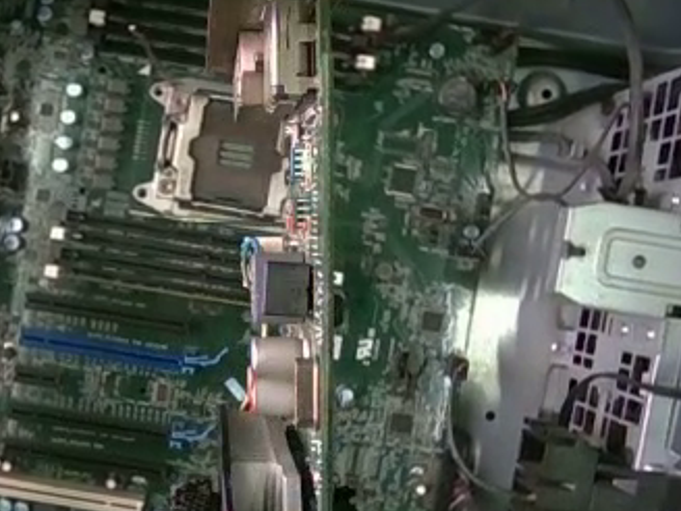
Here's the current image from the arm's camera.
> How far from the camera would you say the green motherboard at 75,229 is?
about 43.0cm
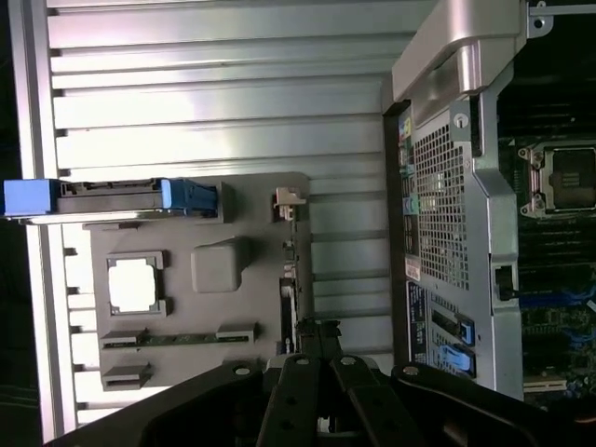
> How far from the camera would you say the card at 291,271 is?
about 29.4cm
